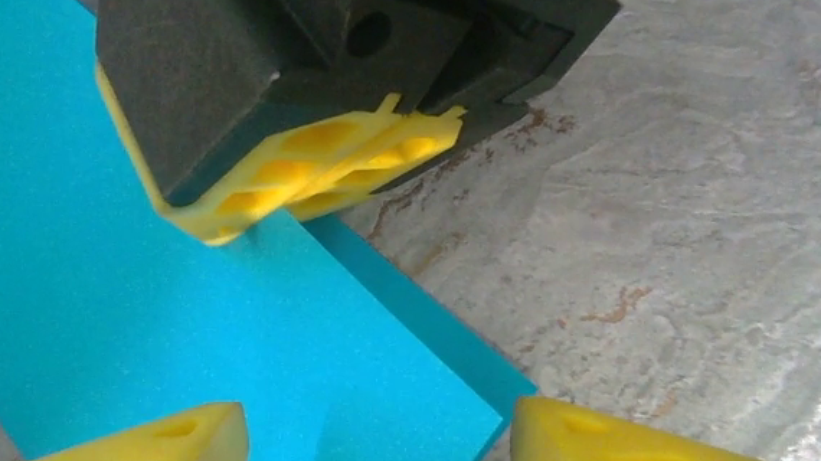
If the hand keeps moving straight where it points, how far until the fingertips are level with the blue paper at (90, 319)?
4.5 centimetres
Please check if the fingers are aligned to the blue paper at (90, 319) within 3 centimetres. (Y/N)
N
